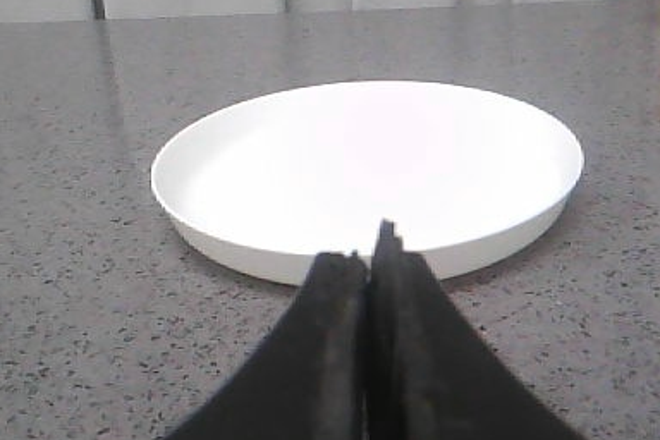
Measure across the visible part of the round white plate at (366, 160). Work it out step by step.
Physical size: about 17.3 cm
Edge pixels: (152, 189), (581, 174)
Size in the image = sqrt((581 - 152)^2 + (189 - 174)^2) = 429 px
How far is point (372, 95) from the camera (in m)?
0.455
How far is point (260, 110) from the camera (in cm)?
43.6
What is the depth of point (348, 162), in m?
0.406
